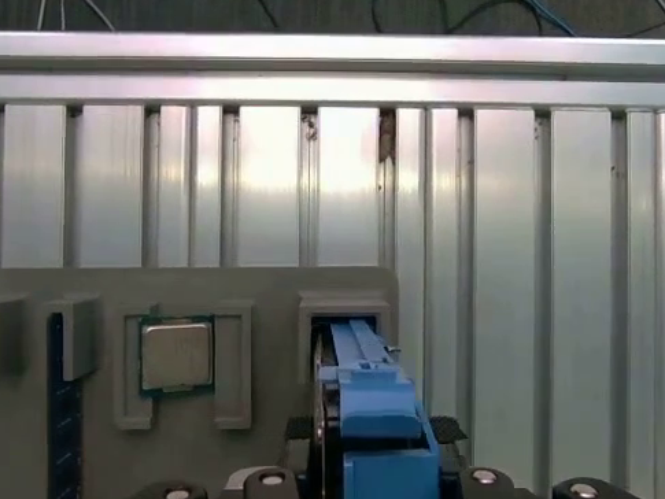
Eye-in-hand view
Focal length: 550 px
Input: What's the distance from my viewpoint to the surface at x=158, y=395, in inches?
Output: 10.3 inches.
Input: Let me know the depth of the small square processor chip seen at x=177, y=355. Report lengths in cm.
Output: 25.7 centimeters.
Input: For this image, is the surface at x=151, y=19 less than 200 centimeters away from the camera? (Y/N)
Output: Y.
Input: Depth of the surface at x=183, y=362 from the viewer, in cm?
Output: 25.7 centimeters.
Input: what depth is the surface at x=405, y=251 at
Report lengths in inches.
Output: 10.9 inches.
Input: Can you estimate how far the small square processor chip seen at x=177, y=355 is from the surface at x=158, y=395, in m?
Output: 0.022 meters.
